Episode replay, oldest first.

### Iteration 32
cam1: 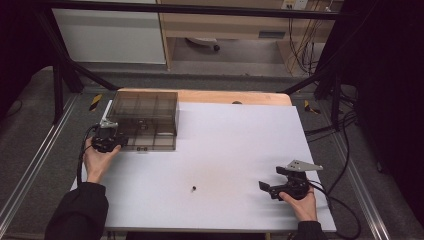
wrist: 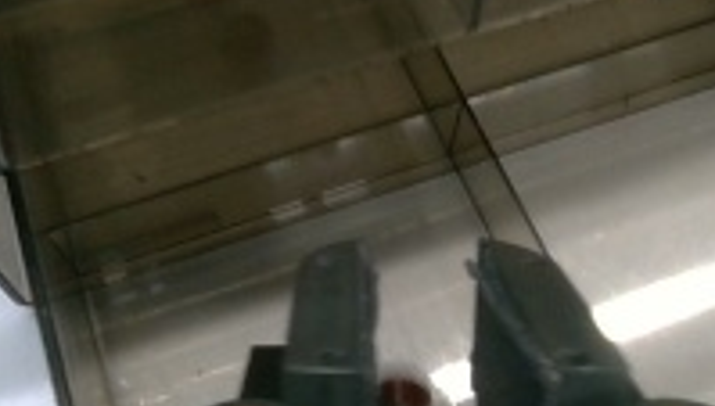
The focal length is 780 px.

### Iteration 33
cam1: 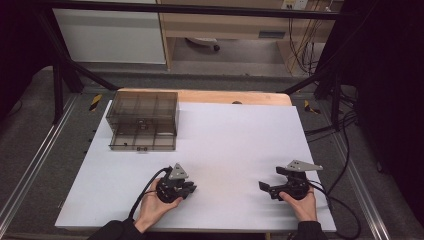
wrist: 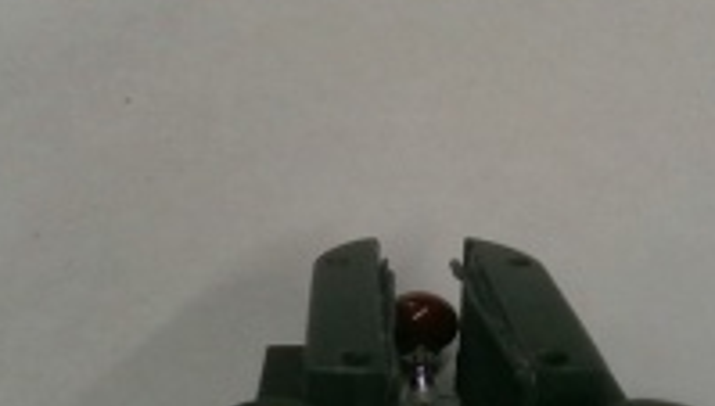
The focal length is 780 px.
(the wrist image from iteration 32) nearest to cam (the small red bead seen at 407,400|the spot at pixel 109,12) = spot at pixel 109,12
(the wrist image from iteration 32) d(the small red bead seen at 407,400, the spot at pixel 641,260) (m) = 0.056
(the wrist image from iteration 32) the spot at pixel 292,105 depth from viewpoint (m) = 0.158
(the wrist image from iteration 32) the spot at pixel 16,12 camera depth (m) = 0.088
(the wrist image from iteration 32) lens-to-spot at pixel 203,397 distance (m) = 0.130
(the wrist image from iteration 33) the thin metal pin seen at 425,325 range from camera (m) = 0.093
